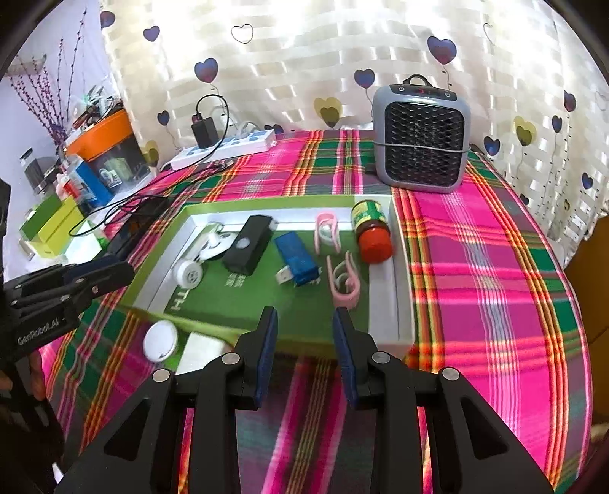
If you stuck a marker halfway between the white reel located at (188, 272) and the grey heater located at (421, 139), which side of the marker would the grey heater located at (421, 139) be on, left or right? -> right
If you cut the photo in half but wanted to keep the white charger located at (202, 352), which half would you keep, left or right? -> left
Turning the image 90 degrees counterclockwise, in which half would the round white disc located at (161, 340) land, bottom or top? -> bottom
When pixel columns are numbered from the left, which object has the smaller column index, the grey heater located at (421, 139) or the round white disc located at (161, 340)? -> the round white disc
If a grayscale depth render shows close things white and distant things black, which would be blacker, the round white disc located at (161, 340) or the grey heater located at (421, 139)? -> the grey heater
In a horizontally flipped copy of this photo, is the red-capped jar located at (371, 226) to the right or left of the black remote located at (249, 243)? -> left
